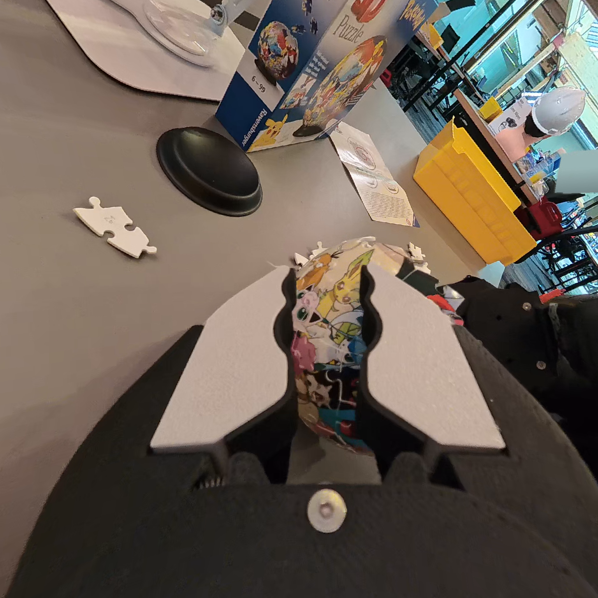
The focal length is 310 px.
Which one is more in the foreground, the surface at (x=210, y=43) or the surface at (x=138, y=406)?
(A) the surface at (x=210, y=43) (B) the surface at (x=138, y=406)
B

The surface at (x=428, y=51) is how far from the camera?
(A) 236.2cm (B) 343.5cm
B

I want to know how far the surface at (x=113, y=346) is from the camera.
(A) 9.1cm (B) 17.3cm
B

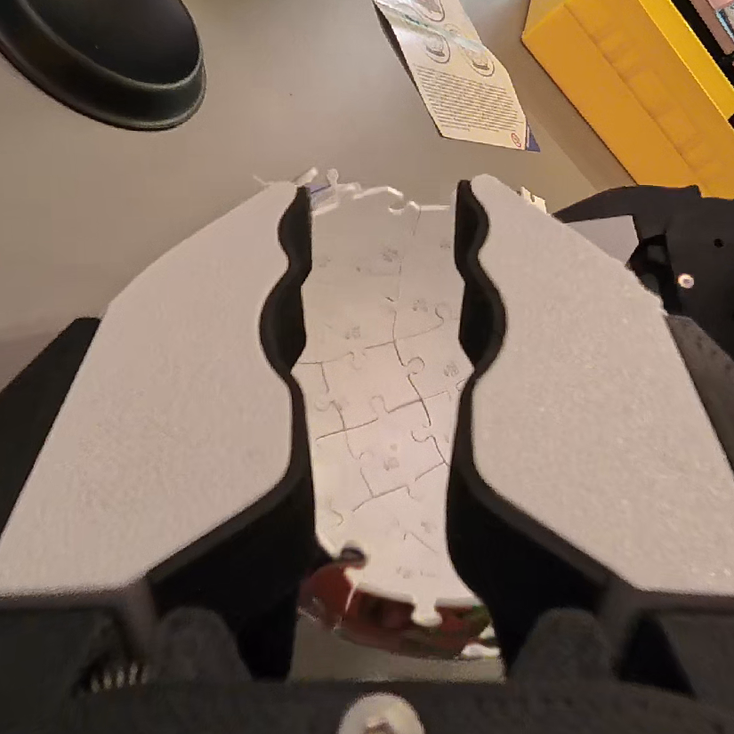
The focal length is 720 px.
Which one is more in the foreground, the surface at (x=571, y=318) or the surface at (x=367, y=236)?
(A) the surface at (x=367, y=236) (B) the surface at (x=571, y=318)
B

The surface at (x=83, y=348) is how far from the camera?
(A) 3.7cm (B) 5.8cm (C) 9.0cm (D) 13.9cm
C

I want to know how far the surface at (x=692, y=86) is from the camera.
(A) 194.3cm (B) 59.5cm (C) 32.9cm (D) 107.5cm
B

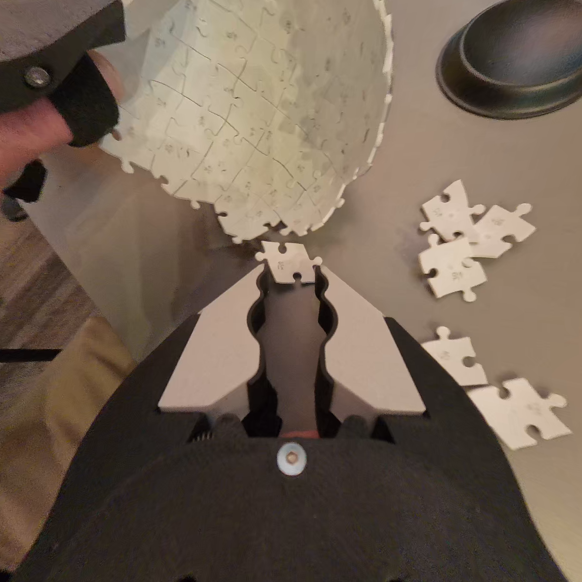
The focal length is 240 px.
Which one is more in the foreground, the surface at (x=180, y=162) or the surface at (x=253, y=315)?
(A) the surface at (x=180, y=162) (B) the surface at (x=253, y=315)
B

The surface at (x=496, y=290) is how far from the camera?
(A) 13.2cm (B) 4.0cm (C) 5.9cm (D) 8.9cm
A

I want to know how far the surface at (x=51, y=23) is from the camera.
(A) 1.5cm (B) 6.7cm (C) 0.7cm (D) 3.2cm
B

